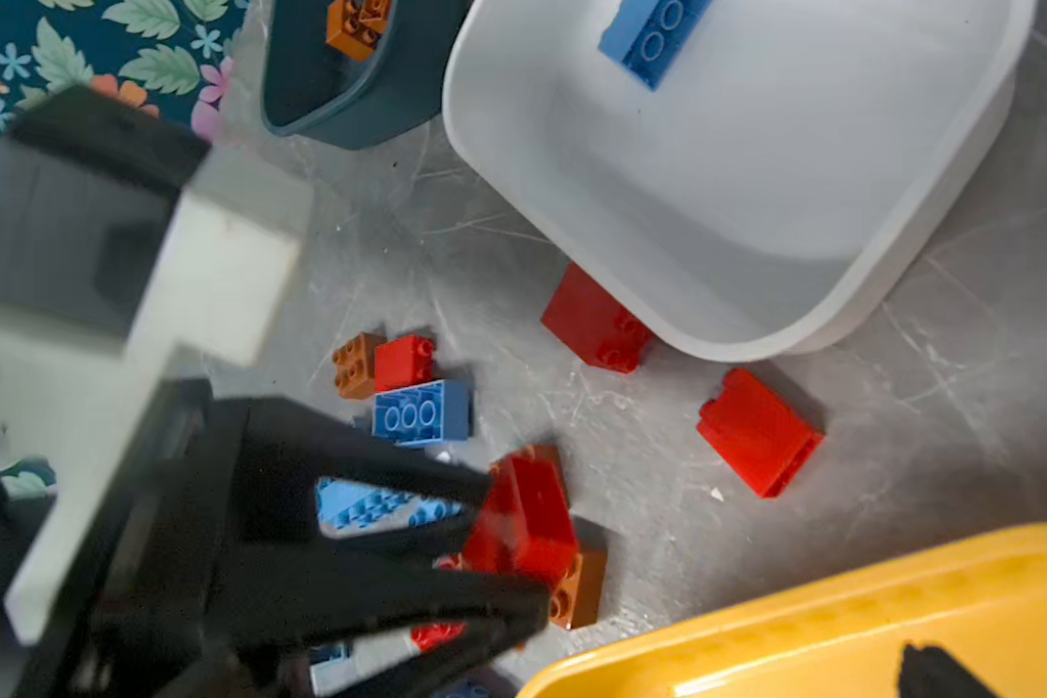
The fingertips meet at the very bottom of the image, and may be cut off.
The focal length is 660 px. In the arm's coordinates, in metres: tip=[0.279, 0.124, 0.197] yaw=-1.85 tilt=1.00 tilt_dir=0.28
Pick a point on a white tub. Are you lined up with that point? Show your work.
White tub: pixel (744, 196)
Where the gripper would land, going straight down: (836, 611)
Gap right in the picture ≈ -0.037 m
Gap up in the picture ≈ 0.154 m
Picture right, in the arm's axes = (cos(yaw), sin(yaw)) = (cos(-1.85), sin(-1.85)) = (-0.276, -0.961)
Picture up, in the arm's axes = (-sin(yaw), cos(yaw)) = (0.961, -0.276)
Move = gap right × picture right + gap up × picture up = -0.037 × (-0.276, -0.961) + 0.154 × (0.961, -0.276) = (0.158, -0.007) m
Goal = tip + move = (0.279, 0.124) + (0.158, -0.007) = (0.437, 0.117) m
Distance to move = √(0.158² + (-0.007)²) = 0.158 m
Lined up (within 0.02 m)? 0.158 ≥ 0.02, so no
